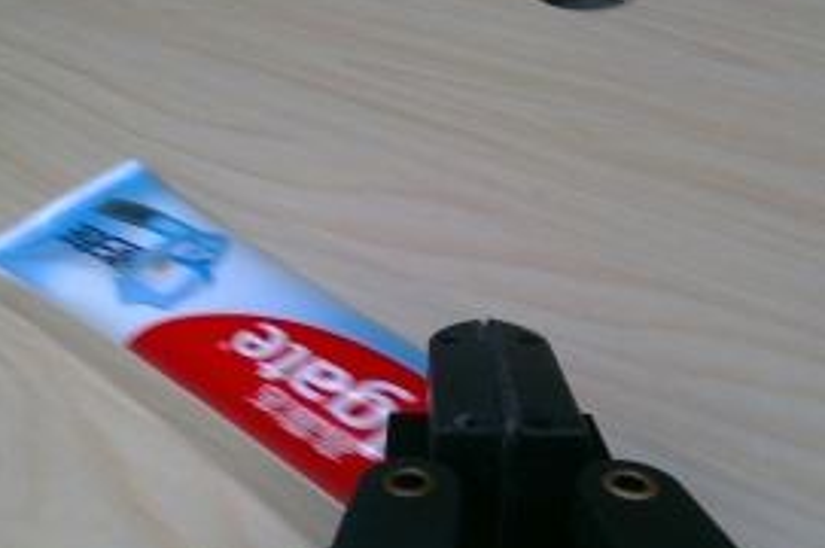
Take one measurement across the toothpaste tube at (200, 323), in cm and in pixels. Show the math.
True span ≈ 3.9 cm
Edges: (168, 373), (250, 248)
Span in pixels = √((250 - 168)² + (373 - 248)²) = 149 px
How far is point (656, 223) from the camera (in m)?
0.198
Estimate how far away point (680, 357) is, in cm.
17.1
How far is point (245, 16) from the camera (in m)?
0.287
